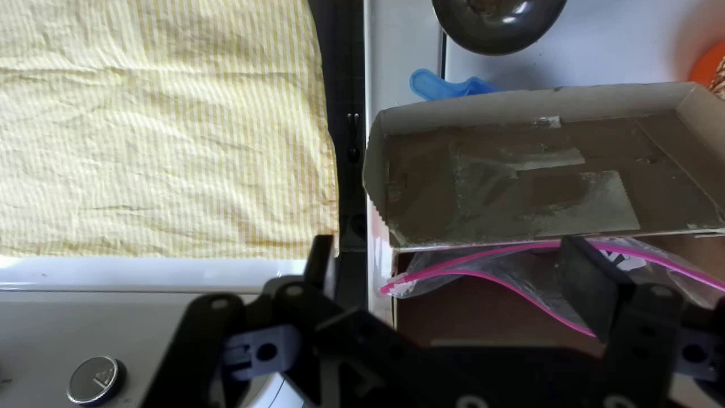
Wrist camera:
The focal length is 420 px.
viewer distance to the surface at (573, 359): 0.092 m
real distance the surface at (668, 296) to the surface at (573, 359): 0.043 m
the surface at (193, 329) observed depth: 0.098 m
depth to the surface at (248, 79): 0.333 m
closer to camera (the surface at (628, 317) vs the surface at (595, 296)): The surface at (628, 317)
viewer distance to the surface at (254, 341): 0.110 m
depth reading for the surface at (668, 296): 0.113 m
